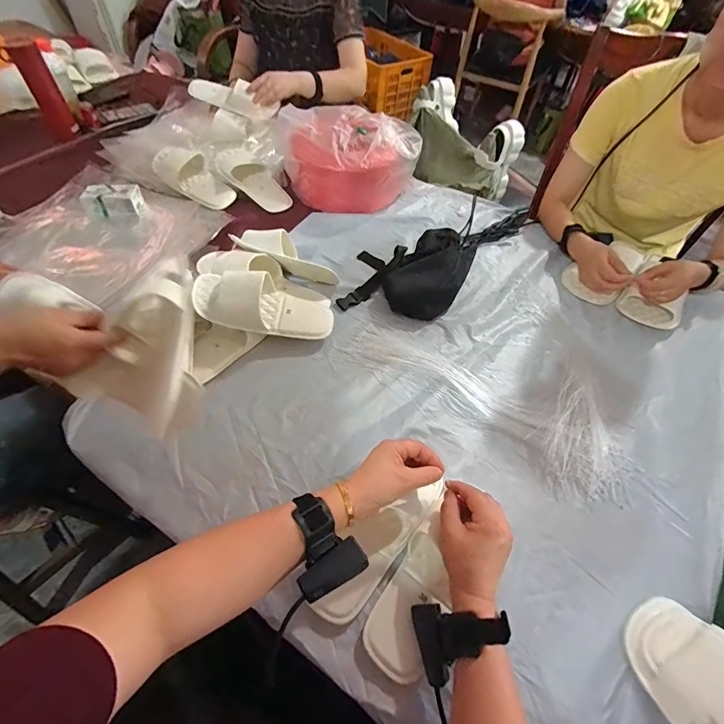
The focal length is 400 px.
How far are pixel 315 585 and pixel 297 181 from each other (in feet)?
2.78

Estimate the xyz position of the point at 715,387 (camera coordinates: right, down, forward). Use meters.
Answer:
(0.600, 0.044, 0.671)

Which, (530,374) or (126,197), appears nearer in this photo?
(530,374)

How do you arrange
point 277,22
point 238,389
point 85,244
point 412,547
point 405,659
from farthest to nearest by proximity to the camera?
point 277,22, point 85,244, point 238,389, point 412,547, point 405,659

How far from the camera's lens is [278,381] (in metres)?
0.66

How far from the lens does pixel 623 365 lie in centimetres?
69.5

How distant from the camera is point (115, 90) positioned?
1.36 metres

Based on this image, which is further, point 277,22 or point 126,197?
point 277,22

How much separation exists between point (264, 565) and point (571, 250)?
79.1cm

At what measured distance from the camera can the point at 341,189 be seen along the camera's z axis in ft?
2.96

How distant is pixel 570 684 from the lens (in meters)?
0.42

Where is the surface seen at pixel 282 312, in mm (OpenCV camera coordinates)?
(-137, -85, 684)

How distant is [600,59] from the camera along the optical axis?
41.49 inches

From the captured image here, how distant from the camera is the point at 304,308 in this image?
700 millimetres

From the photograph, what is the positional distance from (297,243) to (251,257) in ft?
0.61

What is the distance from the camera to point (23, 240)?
2.631 feet

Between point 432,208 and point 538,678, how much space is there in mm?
896

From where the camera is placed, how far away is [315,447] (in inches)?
23.24

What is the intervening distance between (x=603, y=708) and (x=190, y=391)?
0.64m

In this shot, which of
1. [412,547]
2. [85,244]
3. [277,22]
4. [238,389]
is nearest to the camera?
[412,547]

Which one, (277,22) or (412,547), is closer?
(412,547)

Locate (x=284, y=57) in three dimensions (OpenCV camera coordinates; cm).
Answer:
(-23.8, -93.7, 121.6)

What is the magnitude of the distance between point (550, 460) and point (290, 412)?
393 millimetres
